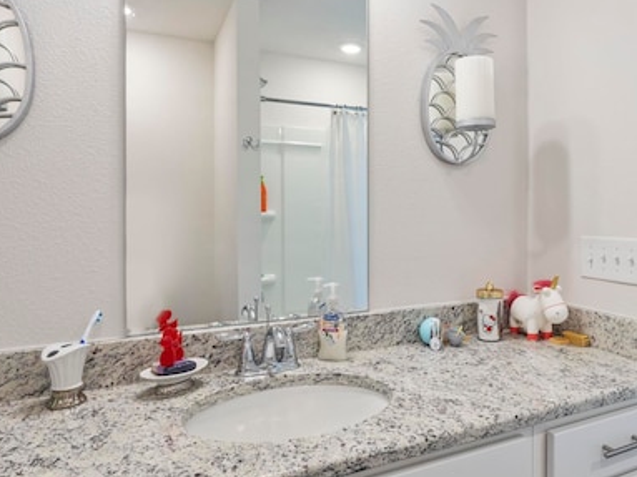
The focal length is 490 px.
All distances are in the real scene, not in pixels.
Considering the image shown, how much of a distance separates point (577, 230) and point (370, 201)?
64 cm

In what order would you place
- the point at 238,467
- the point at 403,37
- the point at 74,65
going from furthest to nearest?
1. the point at 403,37
2. the point at 74,65
3. the point at 238,467

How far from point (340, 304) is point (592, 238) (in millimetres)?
759

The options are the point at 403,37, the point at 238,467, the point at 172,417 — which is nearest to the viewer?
the point at 238,467

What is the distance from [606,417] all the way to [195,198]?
3.53 ft

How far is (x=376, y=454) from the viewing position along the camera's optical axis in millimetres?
789

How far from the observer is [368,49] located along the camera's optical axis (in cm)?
139

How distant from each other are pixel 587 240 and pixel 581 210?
0.31 feet

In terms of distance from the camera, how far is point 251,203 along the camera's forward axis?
4.26ft

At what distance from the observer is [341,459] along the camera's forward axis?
30.4 inches

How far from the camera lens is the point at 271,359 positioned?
1.24 meters

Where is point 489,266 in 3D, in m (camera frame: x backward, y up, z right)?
(-1.53, -0.09, 0.57)

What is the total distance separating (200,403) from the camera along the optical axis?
1.08 meters

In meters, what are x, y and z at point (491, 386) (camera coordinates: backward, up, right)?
(-1.04, -0.33, 0.39)

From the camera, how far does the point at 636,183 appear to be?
1170mm

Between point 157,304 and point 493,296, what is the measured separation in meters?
0.93

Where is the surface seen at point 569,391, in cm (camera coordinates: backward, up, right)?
(-97, -33, 54)

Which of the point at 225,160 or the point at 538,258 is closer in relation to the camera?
the point at 225,160

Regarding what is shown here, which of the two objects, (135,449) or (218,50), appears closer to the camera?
(135,449)

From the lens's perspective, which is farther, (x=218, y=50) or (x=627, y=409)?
(x=218, y=50)

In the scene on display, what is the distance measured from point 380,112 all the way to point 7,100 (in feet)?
2.84

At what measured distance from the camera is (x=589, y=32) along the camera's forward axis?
51.4 inches

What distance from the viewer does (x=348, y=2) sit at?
4.50 ft
